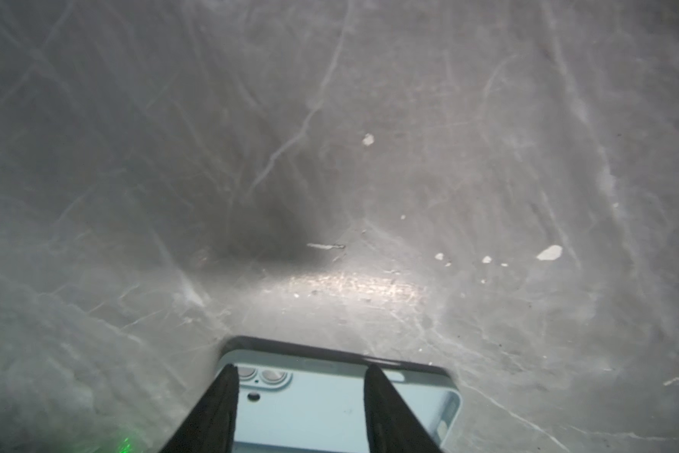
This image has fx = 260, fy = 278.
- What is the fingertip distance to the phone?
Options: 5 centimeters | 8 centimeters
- 8 centimeters
